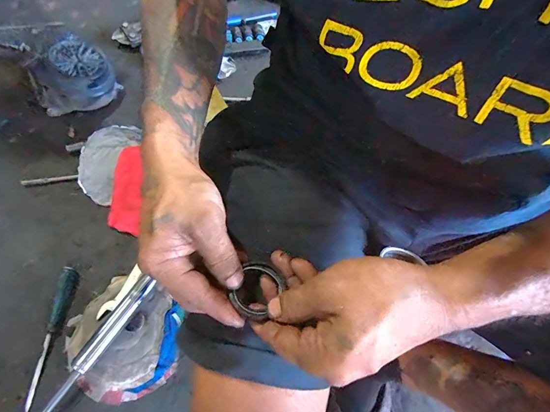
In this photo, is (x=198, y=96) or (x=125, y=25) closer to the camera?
(x=198, y=96)

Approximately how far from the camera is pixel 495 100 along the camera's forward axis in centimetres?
20.2

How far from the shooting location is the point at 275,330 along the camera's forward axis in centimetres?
23.3

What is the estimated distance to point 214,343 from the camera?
0.261 meters

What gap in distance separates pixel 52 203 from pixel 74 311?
213 millimetres

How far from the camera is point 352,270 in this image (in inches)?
7.90

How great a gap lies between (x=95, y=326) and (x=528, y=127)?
1.937 feet

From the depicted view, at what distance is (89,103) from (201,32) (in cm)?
50.4

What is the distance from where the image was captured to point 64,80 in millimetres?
632

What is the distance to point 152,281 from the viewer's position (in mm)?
526

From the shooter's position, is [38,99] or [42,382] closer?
[42,382]

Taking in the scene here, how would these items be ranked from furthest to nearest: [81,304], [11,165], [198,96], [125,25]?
[125,25] → [11,165] → [81,304] → [198,96]

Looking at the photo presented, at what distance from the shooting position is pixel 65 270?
54.3cm

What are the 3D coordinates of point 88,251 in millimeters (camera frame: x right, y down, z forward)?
(-340, 83, 566)

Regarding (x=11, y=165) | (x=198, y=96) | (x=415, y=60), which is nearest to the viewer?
(x=415, y=60)

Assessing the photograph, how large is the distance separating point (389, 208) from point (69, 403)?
529 mm

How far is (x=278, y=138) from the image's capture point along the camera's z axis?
12.53 inches

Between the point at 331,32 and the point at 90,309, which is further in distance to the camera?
the point at 90,309

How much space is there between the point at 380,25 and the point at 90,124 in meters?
0.686

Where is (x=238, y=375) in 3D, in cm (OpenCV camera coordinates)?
(-2.9, 13.3, 25.2)

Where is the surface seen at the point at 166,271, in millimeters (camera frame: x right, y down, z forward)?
(-77, 46, 223)

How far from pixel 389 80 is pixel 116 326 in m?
0.501

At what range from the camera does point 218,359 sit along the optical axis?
0.836ft
